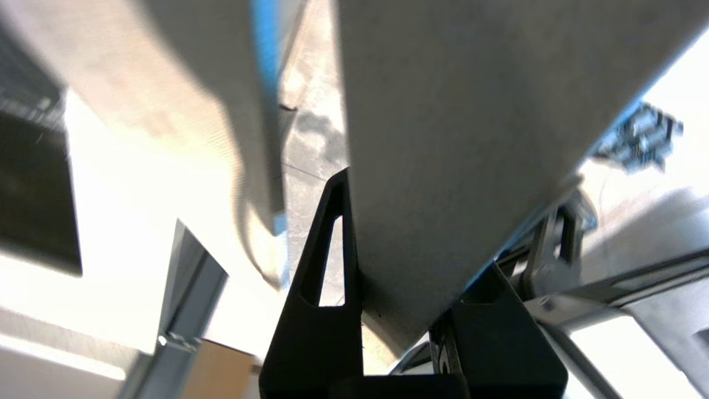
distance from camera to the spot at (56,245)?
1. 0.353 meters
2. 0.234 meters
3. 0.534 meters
3
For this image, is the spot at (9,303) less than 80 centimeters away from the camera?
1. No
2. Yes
2
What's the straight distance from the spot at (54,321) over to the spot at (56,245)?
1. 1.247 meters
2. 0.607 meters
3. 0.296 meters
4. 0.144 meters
4
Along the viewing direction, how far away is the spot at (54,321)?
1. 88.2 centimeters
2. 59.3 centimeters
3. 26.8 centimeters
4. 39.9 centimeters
2
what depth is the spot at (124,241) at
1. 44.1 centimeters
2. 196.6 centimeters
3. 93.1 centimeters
1
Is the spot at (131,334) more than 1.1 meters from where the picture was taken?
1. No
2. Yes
1
